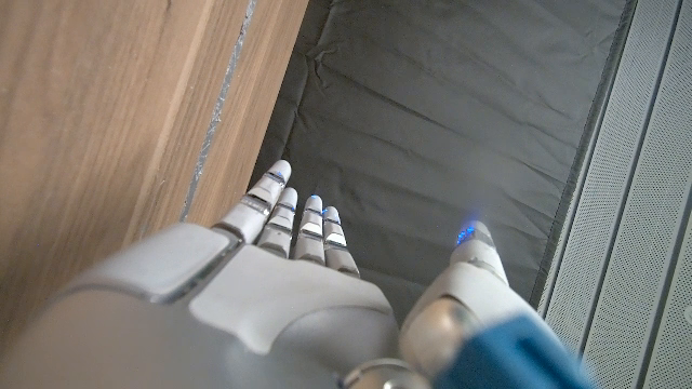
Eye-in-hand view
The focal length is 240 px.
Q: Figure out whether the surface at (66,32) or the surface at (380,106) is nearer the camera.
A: surface at (66,32)
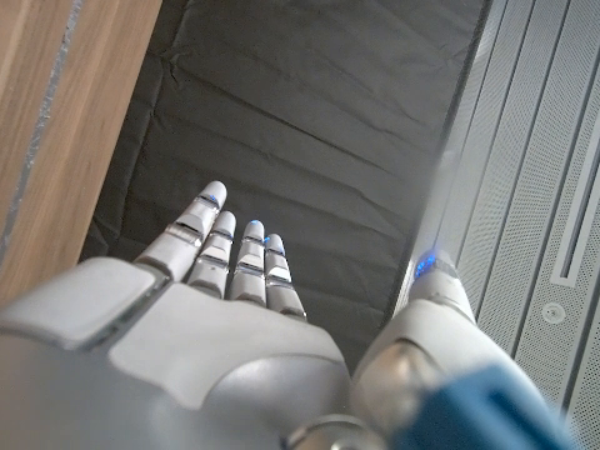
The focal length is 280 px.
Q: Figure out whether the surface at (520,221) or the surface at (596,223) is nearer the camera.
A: surface at (596,223)
